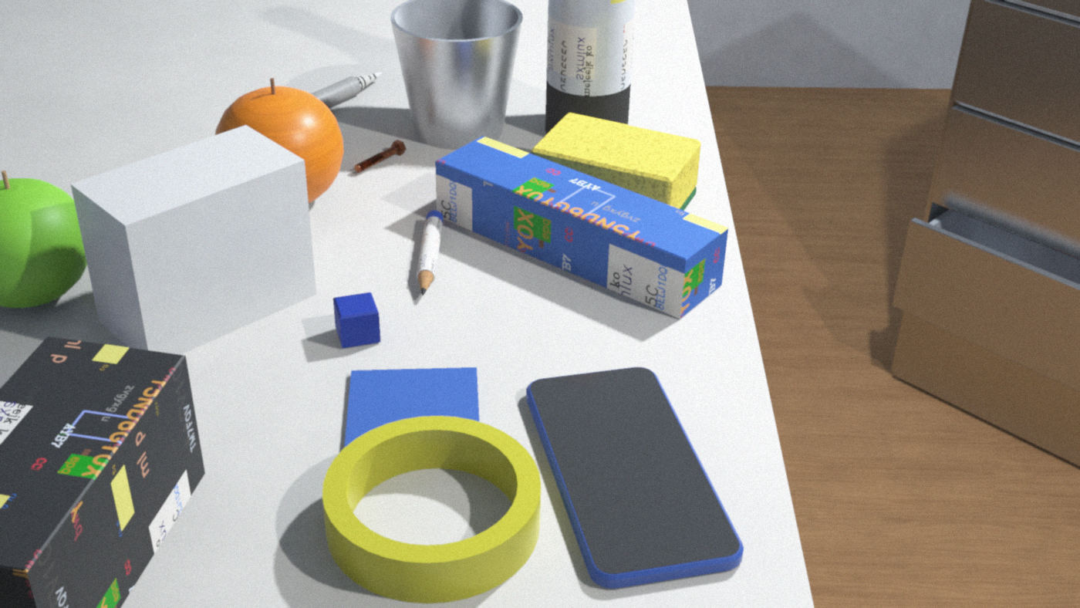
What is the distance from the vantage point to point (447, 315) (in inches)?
28.33

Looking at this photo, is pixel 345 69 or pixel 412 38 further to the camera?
pixel 345 69

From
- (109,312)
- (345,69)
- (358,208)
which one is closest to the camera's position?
(109,312)

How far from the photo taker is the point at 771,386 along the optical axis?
1.953 meters

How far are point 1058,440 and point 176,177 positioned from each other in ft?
4.885

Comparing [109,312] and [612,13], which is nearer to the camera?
[109,312]

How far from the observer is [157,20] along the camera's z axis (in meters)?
1.080

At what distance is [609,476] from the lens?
0.597 metres

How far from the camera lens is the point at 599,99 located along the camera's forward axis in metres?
0.877

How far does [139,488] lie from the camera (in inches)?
21.12

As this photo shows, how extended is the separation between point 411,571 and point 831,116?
7.849ft

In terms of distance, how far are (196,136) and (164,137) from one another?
0.022 meters

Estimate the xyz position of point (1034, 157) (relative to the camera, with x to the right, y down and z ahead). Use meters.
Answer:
(0.645, -0.192, 1.662)

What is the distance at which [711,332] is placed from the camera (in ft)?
2.335

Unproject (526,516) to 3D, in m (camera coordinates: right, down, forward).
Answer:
(-0.006, 0.092, 0.550)

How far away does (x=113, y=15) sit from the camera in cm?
108.8

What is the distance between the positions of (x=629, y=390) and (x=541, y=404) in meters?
0.047
